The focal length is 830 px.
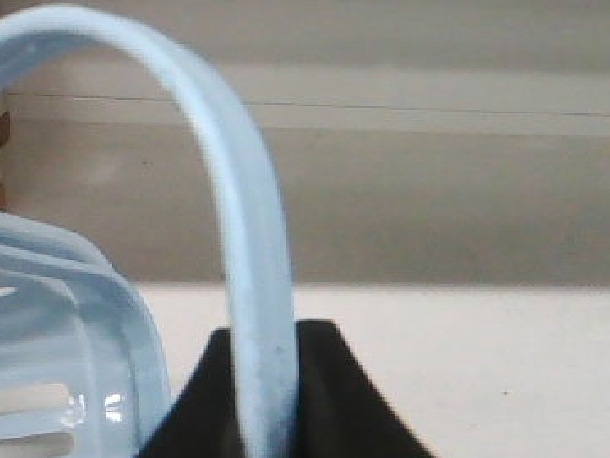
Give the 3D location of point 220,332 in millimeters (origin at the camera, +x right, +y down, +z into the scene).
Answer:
(-11, 14, 112)

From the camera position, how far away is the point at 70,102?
604mm

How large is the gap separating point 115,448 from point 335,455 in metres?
0.213

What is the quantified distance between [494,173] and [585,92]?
109mm

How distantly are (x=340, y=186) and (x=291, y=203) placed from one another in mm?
48

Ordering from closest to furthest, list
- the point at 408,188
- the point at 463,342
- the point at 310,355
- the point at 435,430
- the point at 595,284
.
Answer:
the point at 310,355, the point at 435,430, the point at 463,342, the point at 595,284, the point at 408,188

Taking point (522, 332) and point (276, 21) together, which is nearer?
point (522, 332)

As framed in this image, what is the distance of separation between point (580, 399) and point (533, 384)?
0.074 feet

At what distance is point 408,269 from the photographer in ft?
1.622

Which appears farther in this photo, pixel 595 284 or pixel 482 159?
pixel 482 159

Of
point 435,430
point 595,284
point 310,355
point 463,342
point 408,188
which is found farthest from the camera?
point 408,188

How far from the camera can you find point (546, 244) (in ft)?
1.771

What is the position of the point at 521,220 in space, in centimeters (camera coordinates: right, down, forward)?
(14.3, -0.6, 56.2)

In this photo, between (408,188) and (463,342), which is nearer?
(463,342)

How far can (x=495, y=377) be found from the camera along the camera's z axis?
423 mm

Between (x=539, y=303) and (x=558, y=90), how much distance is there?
233 millimetres

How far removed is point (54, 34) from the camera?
126 millimetres

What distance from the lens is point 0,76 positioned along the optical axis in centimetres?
14.0

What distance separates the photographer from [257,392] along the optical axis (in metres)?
0.092

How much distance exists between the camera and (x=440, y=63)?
62.9cm

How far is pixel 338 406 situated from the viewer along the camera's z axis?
9.2cm

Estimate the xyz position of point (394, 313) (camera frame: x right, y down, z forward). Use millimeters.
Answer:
(48, 45, 456)

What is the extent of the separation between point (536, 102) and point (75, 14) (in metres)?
0.578
